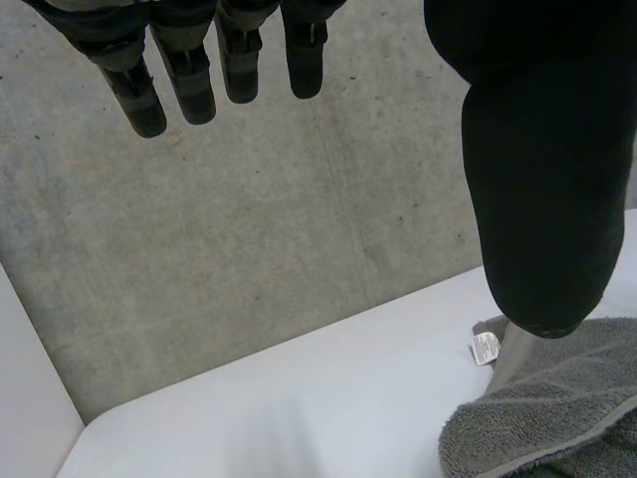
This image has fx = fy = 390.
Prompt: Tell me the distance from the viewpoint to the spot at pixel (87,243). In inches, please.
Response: about 25.3 in

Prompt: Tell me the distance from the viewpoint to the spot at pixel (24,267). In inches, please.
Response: about 24.7 in

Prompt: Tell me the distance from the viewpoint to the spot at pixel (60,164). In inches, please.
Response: about 24.2 in

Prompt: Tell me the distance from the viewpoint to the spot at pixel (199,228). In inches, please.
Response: about 26.7 in

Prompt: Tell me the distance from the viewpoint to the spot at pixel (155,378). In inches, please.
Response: about 27.8 in

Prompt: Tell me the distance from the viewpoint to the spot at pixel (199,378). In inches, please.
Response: about 27.7 in

